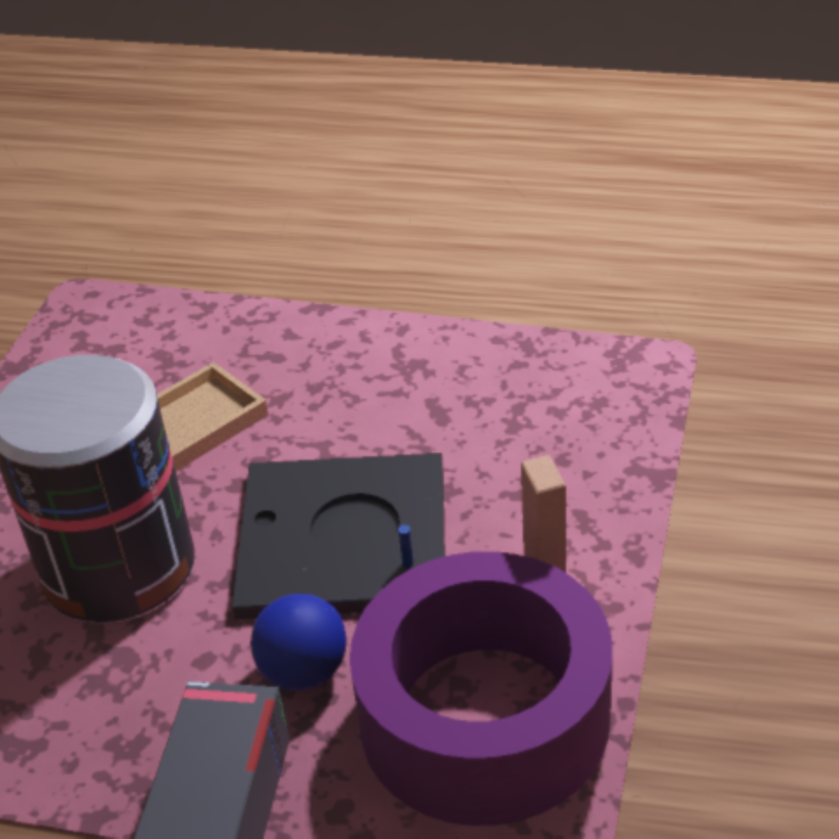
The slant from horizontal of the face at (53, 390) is 0 degrees.
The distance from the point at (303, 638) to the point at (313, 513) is 0.110 m.
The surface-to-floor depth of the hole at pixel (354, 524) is 0.005 m.
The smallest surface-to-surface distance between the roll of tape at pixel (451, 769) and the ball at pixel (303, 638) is 0.011 m.
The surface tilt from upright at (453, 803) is 0 degrees.
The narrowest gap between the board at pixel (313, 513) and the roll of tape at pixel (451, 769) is 0.012 m.
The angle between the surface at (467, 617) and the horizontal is 90 degrees.
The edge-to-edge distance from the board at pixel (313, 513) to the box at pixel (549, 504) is 0.038 m.
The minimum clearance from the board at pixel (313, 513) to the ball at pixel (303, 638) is 0.015 m.
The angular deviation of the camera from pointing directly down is 49 degrees.
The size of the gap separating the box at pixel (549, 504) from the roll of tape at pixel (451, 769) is 0.007 m.
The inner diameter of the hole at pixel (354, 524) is 0.045 m.
